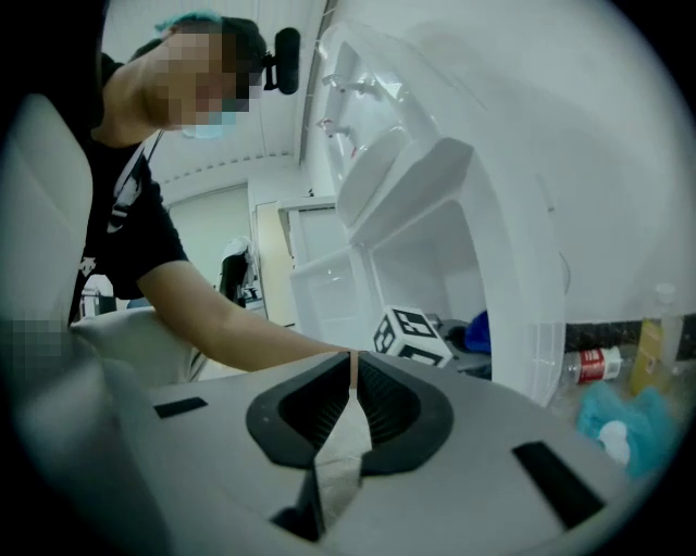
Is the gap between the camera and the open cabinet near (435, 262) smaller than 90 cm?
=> Yep.
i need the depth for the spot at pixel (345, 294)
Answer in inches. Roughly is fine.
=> About 18 in from the camera.
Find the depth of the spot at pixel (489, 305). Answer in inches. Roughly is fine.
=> Roughly 5 in from the viewpoint.
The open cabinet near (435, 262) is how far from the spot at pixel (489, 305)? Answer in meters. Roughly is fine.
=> Somewhere around 0.26 m.
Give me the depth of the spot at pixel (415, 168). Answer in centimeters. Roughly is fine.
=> Close to 13 cm.
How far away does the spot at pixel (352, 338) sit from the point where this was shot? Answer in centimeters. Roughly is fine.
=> 44 cm.
